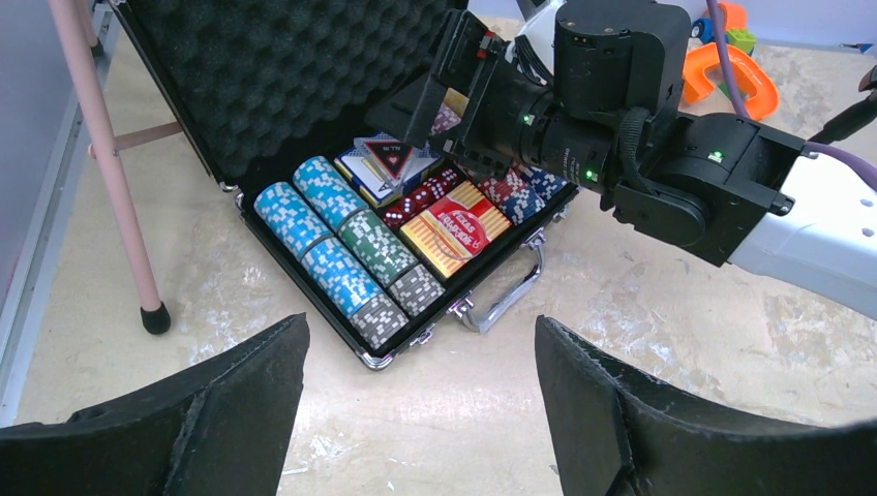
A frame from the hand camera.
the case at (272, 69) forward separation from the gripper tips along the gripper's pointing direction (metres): 0.26
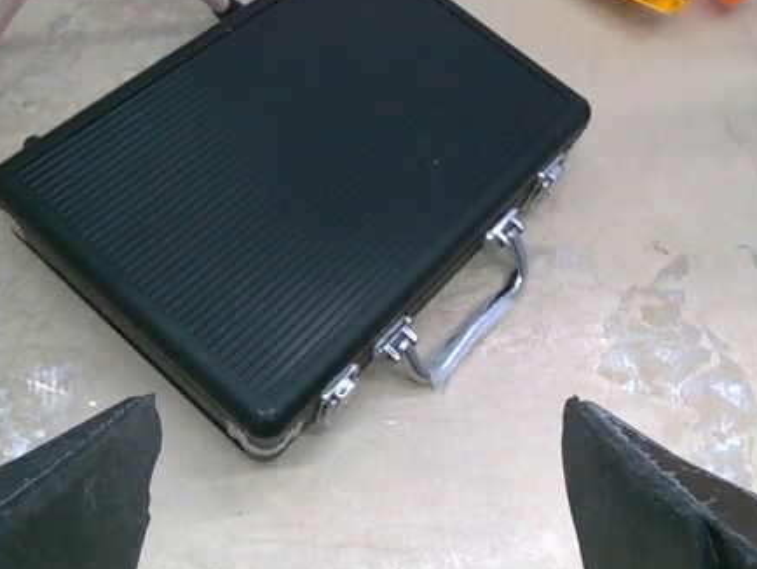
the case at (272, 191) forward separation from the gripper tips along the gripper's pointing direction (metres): 0.23
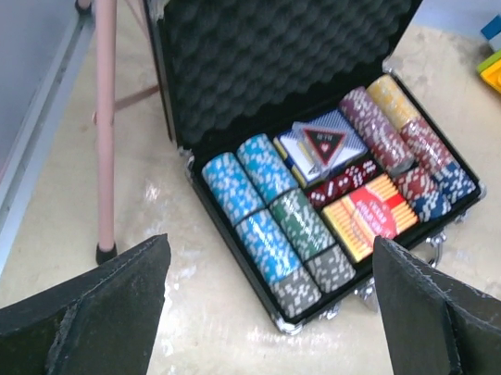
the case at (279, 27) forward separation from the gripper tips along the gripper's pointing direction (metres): 0.25
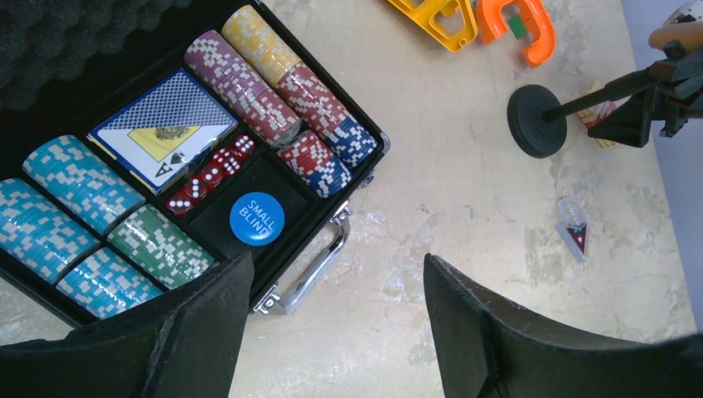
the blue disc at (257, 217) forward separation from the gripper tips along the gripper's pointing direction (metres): 0.13
